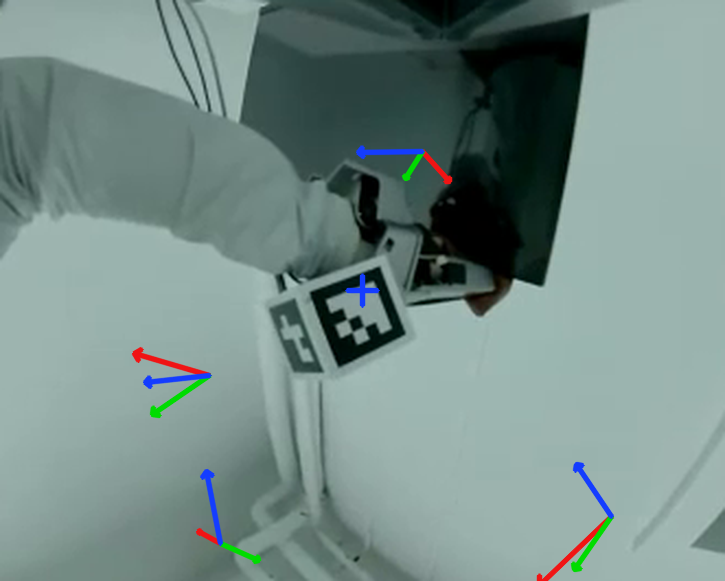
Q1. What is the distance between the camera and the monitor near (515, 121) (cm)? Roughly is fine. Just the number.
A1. 27

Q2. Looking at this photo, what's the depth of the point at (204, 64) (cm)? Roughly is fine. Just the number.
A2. 83

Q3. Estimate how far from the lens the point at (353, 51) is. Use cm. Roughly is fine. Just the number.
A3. 39

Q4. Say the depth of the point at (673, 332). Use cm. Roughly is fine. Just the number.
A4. 39

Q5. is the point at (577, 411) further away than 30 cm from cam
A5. yes

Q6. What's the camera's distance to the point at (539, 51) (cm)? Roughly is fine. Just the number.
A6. 23

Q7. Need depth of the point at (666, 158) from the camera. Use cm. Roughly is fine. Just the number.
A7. 32

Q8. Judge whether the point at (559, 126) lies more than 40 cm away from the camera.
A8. no

